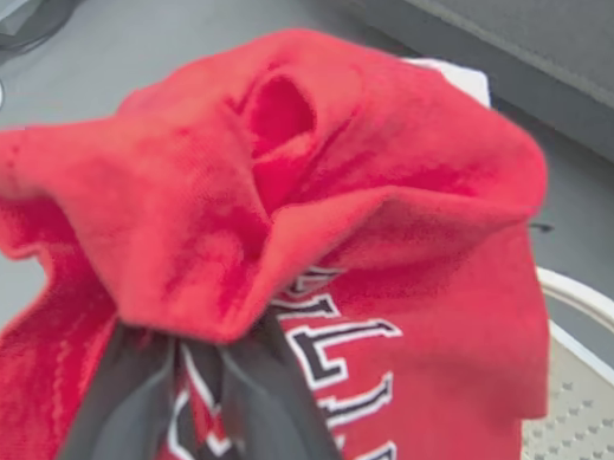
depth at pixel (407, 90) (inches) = 3.6
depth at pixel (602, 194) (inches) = 20.2
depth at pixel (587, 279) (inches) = 18.8
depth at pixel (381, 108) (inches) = 3.5
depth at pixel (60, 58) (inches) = 24.3
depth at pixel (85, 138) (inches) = 2.9
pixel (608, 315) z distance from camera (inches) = 11.1
